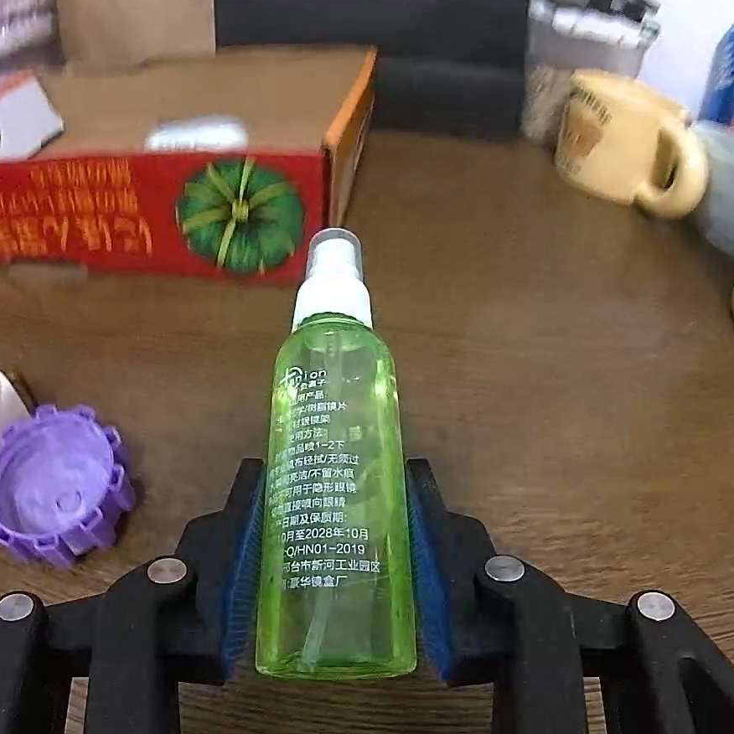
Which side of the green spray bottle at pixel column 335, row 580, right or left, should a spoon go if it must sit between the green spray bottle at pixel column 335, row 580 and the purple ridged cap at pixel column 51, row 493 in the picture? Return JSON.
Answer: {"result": "left"}
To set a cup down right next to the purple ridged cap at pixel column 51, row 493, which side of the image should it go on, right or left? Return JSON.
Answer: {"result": "left"}
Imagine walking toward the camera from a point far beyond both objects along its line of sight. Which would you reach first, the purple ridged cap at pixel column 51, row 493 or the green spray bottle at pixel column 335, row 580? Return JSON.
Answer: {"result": "the purple ridged cap"}
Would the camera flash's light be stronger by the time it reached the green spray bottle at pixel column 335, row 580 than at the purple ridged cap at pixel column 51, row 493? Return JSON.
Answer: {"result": "yes"}
